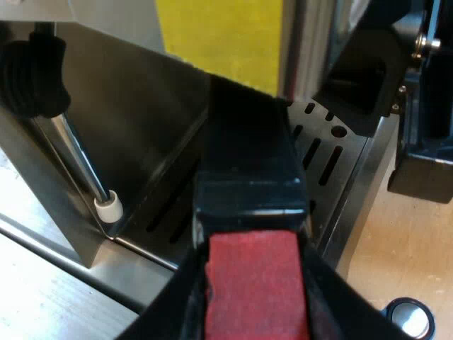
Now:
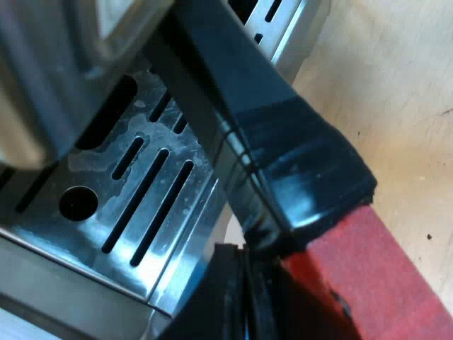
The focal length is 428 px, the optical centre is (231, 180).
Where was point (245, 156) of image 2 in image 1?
moved
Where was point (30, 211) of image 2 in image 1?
[181, 243]
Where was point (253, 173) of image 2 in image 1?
moved
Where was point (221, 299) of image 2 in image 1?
on the gripper
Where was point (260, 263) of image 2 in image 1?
on the gripper
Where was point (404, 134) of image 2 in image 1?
out of view
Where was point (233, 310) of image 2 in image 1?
on the gripper
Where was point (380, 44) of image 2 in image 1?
out of view
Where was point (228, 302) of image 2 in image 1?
on the gripper
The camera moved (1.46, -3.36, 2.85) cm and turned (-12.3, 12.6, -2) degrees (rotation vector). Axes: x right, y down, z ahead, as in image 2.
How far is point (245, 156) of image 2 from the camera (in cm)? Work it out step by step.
Same point in image 1: it moved, so can't triangulate
Depth by eye ≈ 8.3 cm
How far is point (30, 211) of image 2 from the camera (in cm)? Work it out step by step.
Same point in image 1: (181, 243)
Lens distortion: small
Without the rotation = (181, 243) rotated by (12.3, -12.6, 2) degrees = (81, 148)
Shift in y = 148 - 211 = -63 px
Pixels from centre = 148 - 180 = -32 px
Depth = (focal length × move down - pixels from centre × move ahead) / shift = (428 × (-3.36) - (-32) × 2.85) / (-63) = (-1438.08 - (-91.2)) / (-63) = -1346.88 / (-63) = 21.4 cm
